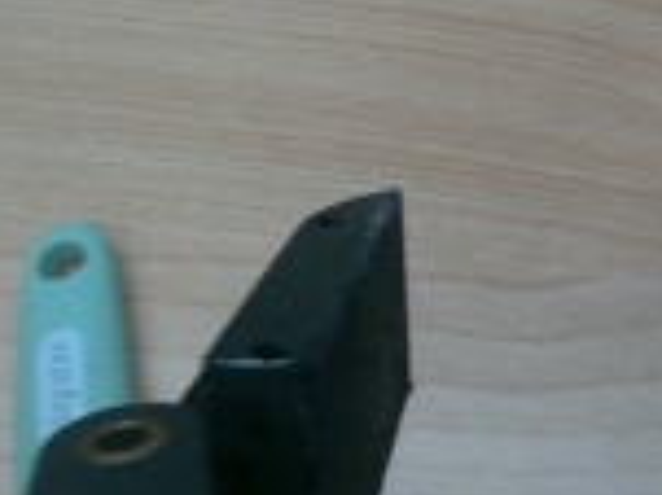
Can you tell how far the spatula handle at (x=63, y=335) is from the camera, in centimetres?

Depth: 16.5 cm.

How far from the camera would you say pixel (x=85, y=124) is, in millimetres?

197 mm.

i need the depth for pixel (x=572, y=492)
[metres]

Estimated at 0.143 m.

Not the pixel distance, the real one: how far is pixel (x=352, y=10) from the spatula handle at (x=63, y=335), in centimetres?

Estimated: 8.5 cm.

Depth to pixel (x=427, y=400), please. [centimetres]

Roughly 15.5 cm from the viewpoint.

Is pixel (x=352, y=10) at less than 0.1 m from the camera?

No.

